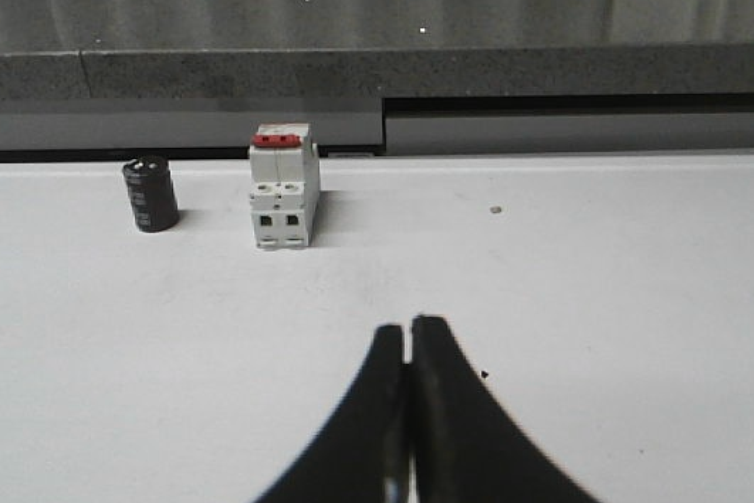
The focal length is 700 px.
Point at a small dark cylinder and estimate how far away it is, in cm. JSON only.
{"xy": [148, 182], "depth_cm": 47.5}
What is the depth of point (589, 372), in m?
0.359
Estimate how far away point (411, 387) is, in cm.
9.1
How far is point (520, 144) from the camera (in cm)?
58.6
